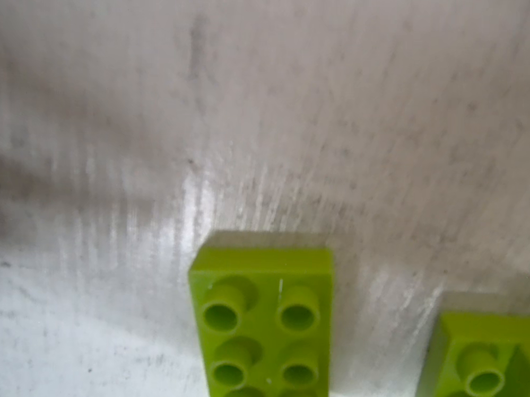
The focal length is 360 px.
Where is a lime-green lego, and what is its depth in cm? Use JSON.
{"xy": [261, 291], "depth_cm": 7.9}
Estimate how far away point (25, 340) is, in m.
0.097
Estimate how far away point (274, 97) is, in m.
0.071
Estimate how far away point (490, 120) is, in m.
0.074
